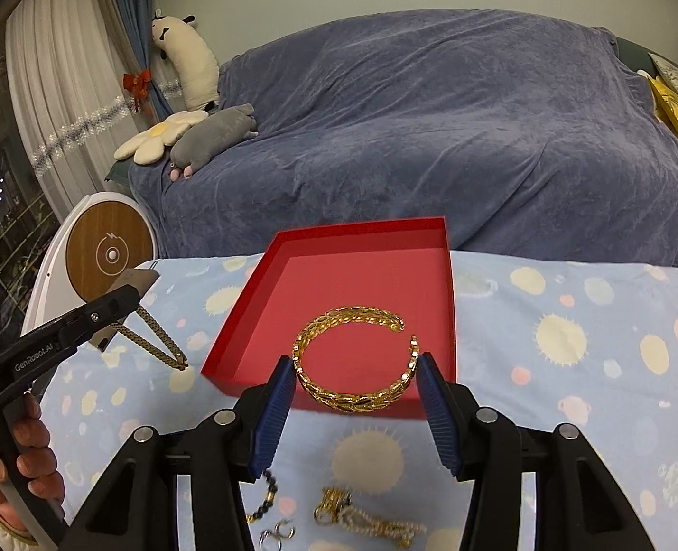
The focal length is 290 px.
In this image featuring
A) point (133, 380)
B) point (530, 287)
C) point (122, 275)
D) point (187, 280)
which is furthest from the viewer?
point (122, 275)

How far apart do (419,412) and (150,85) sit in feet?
6.38

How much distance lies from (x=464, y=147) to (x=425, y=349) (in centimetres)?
60.3

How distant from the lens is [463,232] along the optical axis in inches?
28.24

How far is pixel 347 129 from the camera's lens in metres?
0.92

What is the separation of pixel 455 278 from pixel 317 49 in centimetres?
130.7

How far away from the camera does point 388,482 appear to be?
0.19m

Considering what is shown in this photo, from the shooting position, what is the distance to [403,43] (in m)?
0.86

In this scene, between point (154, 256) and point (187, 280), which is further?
point (154, 256)

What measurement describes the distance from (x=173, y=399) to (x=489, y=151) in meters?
0.82

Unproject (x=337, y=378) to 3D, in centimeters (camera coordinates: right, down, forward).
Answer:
(-0.2, 10.1, 27.7)

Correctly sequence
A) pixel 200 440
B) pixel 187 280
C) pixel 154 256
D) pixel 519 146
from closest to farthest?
pixel 200 440, pixel 187 280, pixel 519 146, pixel 154 256

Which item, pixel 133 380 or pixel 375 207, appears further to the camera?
pixel 375 207

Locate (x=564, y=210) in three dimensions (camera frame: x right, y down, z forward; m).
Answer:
(0.586, -0.178, 0.582)

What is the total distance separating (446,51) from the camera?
2.659 ft

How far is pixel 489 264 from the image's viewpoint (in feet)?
1.10

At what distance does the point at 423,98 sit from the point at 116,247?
1323 mm

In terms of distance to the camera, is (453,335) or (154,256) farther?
(154,256)

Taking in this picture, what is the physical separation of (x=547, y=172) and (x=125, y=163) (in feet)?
5.31

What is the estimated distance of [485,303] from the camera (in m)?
0.29

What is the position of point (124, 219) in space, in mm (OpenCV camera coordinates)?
(-907, -241, 970)

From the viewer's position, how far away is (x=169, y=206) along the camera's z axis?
3.471 feet

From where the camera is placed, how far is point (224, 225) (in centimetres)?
100.6
